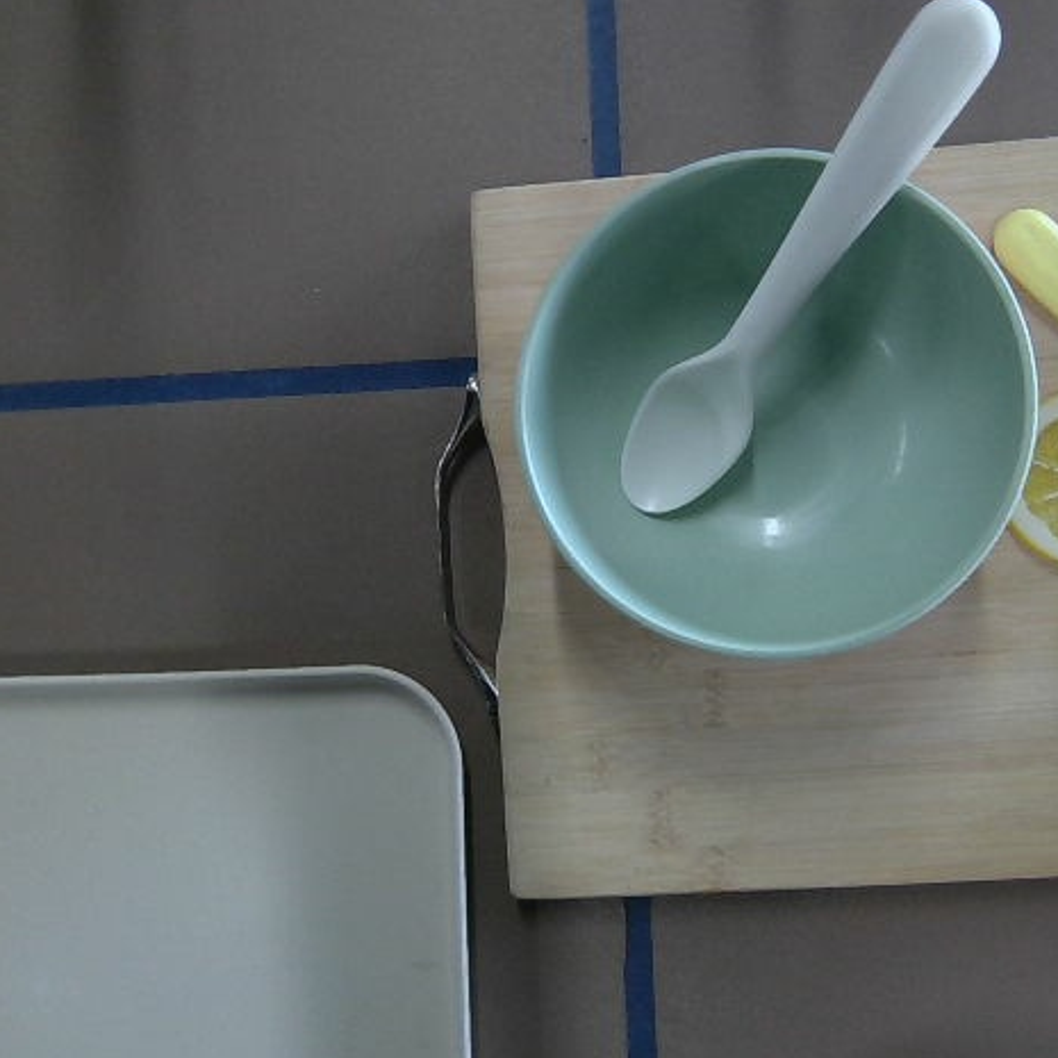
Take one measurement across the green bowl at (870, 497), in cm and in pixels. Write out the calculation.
Real size ~ 13.5 cm
Edges: (535, 321), (1018, 493)
Apparent size = sqrt((1018 - 535)**2 + (493 - 321)**2) = 513 px
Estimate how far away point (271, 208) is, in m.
0.38
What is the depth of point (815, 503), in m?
0.32
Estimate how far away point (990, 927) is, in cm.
35.2
